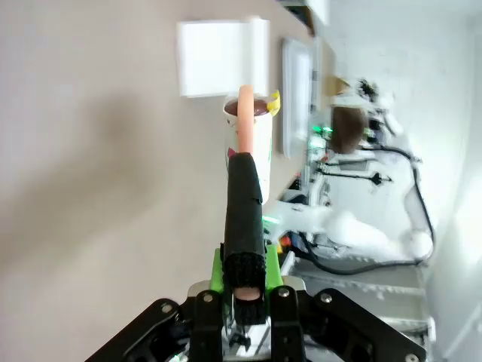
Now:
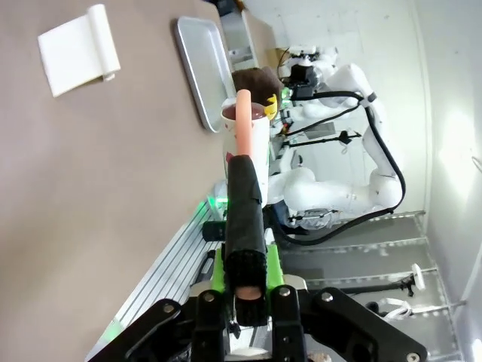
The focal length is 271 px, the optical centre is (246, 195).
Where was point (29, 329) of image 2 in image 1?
[106, 337]
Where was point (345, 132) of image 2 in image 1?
[377, 174]
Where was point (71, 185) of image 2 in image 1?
[177, 193]
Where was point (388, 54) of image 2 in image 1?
[433, 107]
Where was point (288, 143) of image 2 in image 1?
[321, 170]
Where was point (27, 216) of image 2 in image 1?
[134, 220]
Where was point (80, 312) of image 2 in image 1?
hidden
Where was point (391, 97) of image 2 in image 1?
[426, 149]
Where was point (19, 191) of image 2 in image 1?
[132, 191]
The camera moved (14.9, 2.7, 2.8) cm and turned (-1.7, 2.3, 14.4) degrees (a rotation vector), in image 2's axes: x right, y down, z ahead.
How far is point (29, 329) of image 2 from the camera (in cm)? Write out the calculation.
Same point in image 1: (106, 337)
Lens distortion: too large to triangulate
Depth by eye ≈ 24.0 cm
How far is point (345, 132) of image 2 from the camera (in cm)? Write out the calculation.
Same point in image 1: (377, 174)
Lens distortion: too large to triangulate
Depth by eye ≈ 250.4 cm
